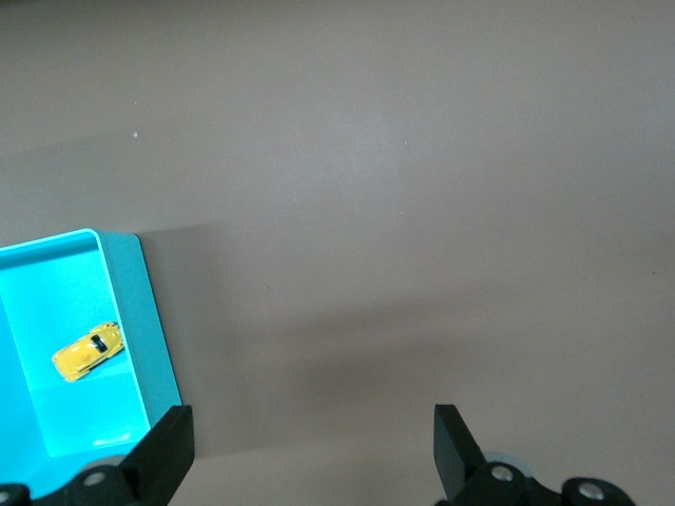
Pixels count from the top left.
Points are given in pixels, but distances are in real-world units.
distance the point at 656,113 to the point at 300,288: 51.3 centimetres
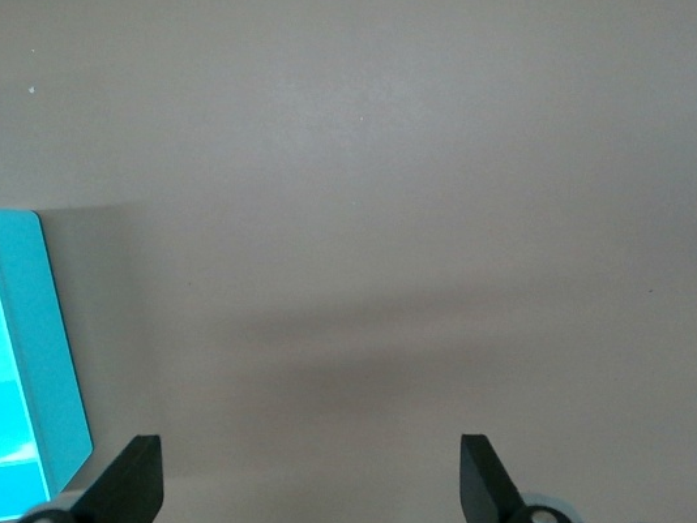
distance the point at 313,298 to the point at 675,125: 43.2 centimetres
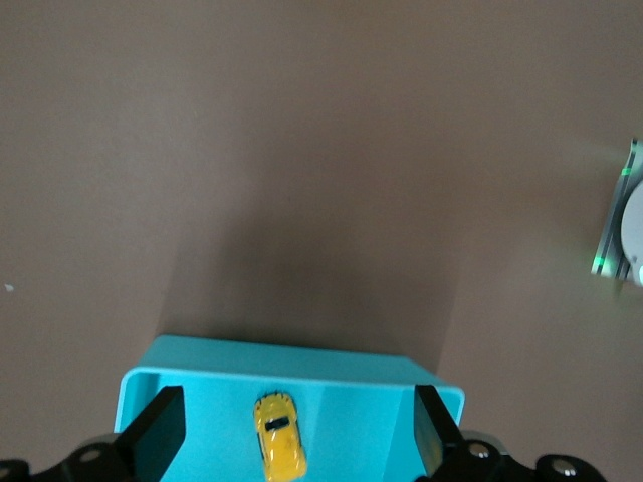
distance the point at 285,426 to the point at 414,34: 43.7 centimetres
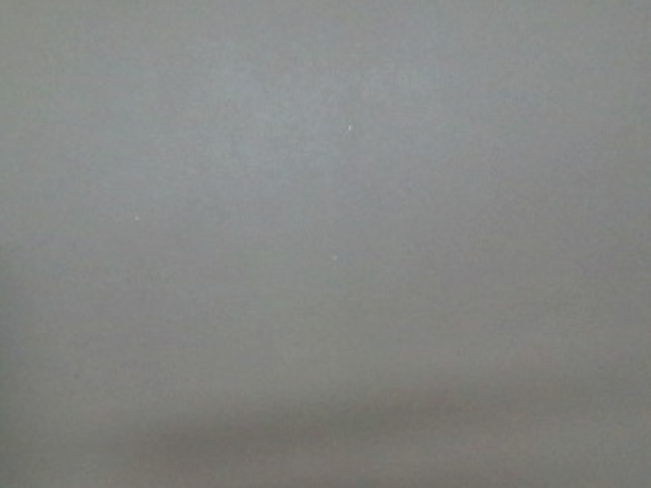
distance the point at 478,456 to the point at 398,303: 12.7 centimetres
